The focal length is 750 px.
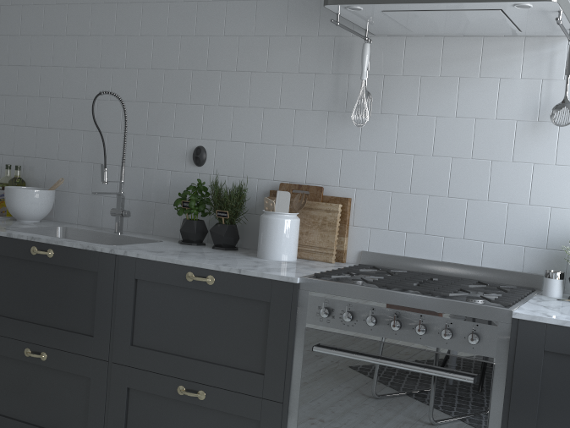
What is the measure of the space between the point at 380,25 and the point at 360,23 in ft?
0.28

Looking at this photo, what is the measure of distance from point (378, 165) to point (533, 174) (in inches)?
25.9

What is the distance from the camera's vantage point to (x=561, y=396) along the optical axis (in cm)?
234

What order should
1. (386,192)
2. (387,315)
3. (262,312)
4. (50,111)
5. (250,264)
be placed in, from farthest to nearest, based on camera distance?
(50,111), (386,192), (250,264), (262,312), (387,315)

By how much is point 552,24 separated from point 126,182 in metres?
2.22

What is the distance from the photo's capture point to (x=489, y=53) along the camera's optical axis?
9.93ft

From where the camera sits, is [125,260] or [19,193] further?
[19,193]

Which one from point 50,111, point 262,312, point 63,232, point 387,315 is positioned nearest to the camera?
point 387,315

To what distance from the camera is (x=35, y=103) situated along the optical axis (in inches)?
165

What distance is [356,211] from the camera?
3.31m

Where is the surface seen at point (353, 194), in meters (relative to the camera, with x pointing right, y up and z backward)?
(0.30, 0.08, -3.32)

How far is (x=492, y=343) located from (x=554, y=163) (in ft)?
2.86

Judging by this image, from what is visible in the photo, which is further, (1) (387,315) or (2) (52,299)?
(2) (52,299)

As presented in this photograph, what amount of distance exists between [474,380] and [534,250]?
760mm

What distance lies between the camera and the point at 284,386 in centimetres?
280

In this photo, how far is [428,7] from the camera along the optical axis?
8.60 ft

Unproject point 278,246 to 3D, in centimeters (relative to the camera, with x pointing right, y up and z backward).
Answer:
(-3, -14, -320)

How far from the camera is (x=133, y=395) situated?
10.3 ft

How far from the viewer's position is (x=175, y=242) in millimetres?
3591

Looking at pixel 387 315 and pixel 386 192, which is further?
pixel 386 192

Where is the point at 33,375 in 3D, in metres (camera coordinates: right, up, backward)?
(-1.12, -0.72, -3.39)

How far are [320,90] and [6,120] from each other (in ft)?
6.40

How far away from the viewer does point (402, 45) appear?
320cm
